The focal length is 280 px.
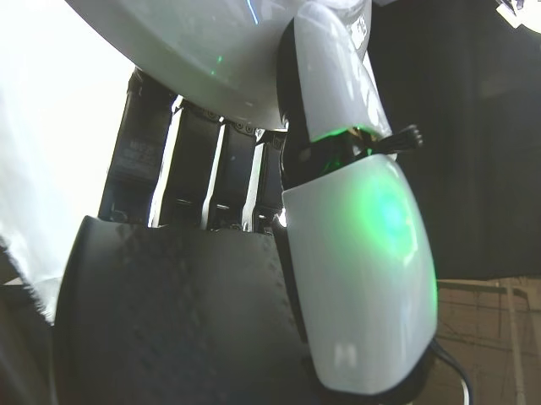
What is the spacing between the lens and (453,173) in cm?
97.6

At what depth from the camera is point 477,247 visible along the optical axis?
3.353ft

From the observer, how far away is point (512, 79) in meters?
0.824

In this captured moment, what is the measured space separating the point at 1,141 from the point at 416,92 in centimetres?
105.1

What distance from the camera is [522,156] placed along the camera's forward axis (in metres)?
0.871

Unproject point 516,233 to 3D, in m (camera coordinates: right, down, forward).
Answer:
(0.819, 0.037, 0.940)

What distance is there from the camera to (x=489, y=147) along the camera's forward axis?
904 mm

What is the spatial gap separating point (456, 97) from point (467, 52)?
0.130m

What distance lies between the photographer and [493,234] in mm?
980

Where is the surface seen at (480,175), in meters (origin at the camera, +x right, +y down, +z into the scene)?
(0.690, -0.162, 0.941)

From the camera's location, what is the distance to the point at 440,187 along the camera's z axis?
1011mm

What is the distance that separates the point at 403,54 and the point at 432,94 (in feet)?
0.525

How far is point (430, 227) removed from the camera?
1.077 metres

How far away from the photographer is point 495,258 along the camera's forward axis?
1000 mm

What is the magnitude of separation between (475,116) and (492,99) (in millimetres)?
65

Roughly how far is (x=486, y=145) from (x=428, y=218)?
0.310 metres

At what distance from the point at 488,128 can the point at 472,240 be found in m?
0.397

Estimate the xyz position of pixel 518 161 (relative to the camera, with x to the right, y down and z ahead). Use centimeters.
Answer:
(77.5, -19.7, 88.0)
